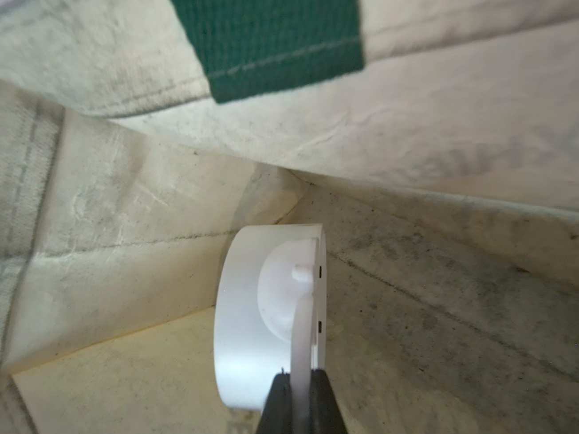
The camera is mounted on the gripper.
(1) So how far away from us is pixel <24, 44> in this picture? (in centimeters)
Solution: Around 7.9 cm.
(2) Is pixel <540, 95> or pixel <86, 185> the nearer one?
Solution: Pixel <540, 95> is nearer.
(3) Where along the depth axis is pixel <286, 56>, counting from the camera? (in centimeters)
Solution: Around 6.8 cm.
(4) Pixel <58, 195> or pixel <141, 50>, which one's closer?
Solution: Pixel <141, 50>, it seems.
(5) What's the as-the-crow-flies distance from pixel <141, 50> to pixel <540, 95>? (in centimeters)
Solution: Around 9.2 cm.
